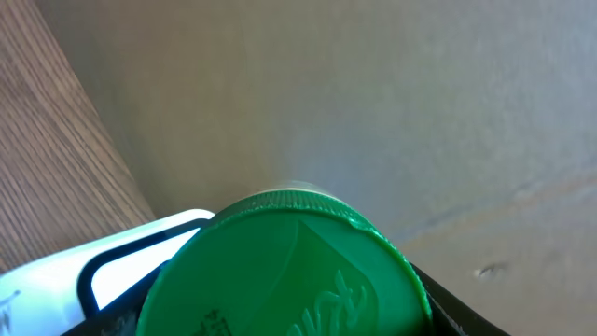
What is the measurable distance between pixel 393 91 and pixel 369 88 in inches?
0.62

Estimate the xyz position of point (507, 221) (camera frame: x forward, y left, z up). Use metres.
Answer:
(0.193, -0.136, -0.035)

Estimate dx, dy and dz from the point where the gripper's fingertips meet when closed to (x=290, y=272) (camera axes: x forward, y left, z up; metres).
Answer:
(-0.029, 0.001, 0.012)

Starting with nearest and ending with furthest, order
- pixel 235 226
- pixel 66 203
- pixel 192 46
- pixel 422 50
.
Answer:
1. pixel 235 226
2. pixel 422 50
3. pixel 66 203
4. pixel 192 46

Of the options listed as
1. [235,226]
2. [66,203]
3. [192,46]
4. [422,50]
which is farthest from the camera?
[192,46]

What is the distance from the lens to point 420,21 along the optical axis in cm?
19.1

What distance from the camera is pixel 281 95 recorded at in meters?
0.23

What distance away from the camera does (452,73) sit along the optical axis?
0.19 m

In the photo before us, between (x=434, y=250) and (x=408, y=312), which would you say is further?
(x=434, y=250)

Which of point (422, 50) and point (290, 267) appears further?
point (422, 50)

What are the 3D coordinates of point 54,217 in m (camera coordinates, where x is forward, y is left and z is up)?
(0.202, 0.163, -0.035)

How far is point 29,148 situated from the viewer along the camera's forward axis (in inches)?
8.29

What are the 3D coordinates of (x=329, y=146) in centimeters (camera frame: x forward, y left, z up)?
(22.3, -2.5, 1.5)

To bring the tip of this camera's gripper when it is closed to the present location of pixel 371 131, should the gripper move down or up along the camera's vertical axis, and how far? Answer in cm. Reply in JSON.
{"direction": "up", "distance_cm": 6.0}

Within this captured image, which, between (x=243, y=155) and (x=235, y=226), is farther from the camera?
(x=243, y=155)

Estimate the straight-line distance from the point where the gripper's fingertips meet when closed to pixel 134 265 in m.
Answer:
0.11

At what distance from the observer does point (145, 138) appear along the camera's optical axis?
27.9 cm

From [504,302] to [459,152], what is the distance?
4.19 inches

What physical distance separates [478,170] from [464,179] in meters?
0.01

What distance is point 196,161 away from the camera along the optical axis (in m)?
0.27

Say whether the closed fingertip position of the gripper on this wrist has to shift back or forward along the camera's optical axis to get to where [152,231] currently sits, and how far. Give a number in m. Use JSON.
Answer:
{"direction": "forward", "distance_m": 0.077}

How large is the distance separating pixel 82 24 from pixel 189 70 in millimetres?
129

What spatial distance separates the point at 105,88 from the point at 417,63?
27.4cm

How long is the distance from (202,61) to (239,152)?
0.265 ft

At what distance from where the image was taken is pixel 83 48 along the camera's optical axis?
11.32 inches

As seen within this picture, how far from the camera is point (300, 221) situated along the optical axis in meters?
0.07

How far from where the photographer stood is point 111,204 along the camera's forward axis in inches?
9.45
